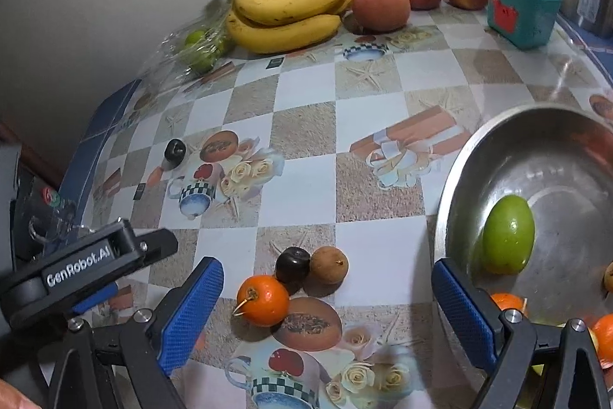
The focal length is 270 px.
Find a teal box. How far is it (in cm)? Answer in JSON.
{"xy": [522, 13], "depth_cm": 18.5}
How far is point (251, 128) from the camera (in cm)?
27.2
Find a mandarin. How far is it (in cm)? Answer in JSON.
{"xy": [262, 300], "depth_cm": 15.6}
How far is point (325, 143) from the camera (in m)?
0.236
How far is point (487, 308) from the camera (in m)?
0.071
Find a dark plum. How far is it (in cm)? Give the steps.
Position in the image: (293, 266)
Opposite edges: (275, 265), (309, 265)
Apparent size = 309 - 275 = 34 px
Actual size ≈ 2.3 cm
Distance from the camera = focal length × actual size / apparent size = 270 × 2.3 / 34 = 18.3 cm
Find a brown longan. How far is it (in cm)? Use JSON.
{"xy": [329, 264], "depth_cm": 16.6}
